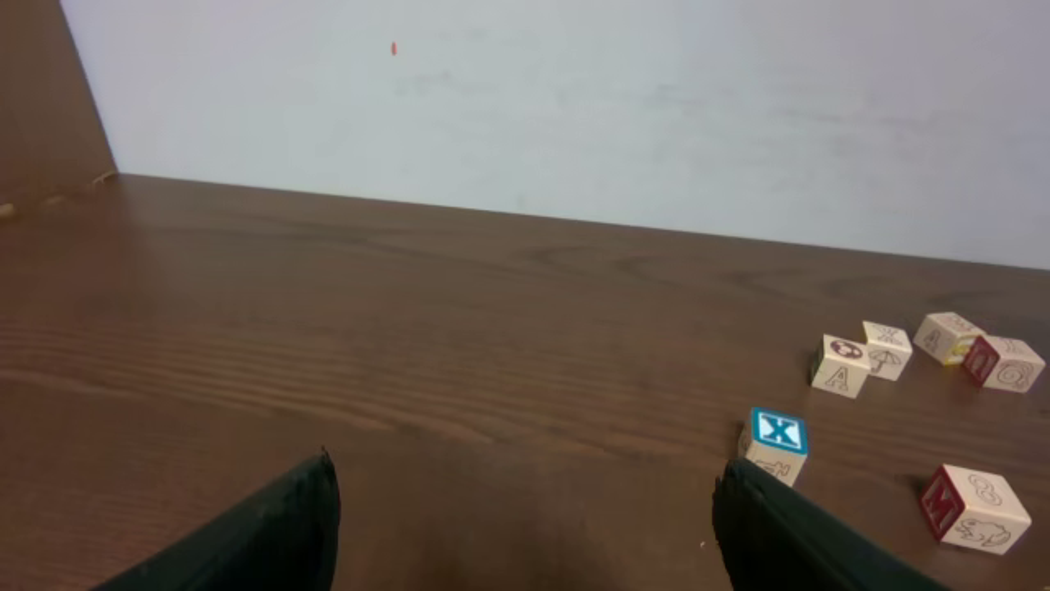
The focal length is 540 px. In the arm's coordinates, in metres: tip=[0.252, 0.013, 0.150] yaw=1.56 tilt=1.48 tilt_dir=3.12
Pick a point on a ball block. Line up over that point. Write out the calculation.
Ball block: at (888, 339)
Where the gripper would land: below the image
Gap right in the image ≈ 0.278 m
Gap up in the image ≈ 0.254 m
Image right, in the arm's axes = (cos(yaw), sin(yaw)) = (cos(1.56), sin(1.56)) = (0.011, 1.000)
Image up, in the arm's axes = (-sin(yaw), cos(yaw)) = (-1.000, 0.011)
Move = gap right * image right + gap up * image up = 0.278 * (0.011, 1.000) + 0.254 * (-1.000, 0.011) = (-0.251, 0.281) m
Target = tip + move = (0.252, 0.013) + (-0.251, 0.281) = (0.001, 0.294) m
Distance to move = sqrt((-0.251)^2 + 0.281^2) = 0.377 m
Lined up already (within 0.02 m)? 0.377 >= 0.02, so no
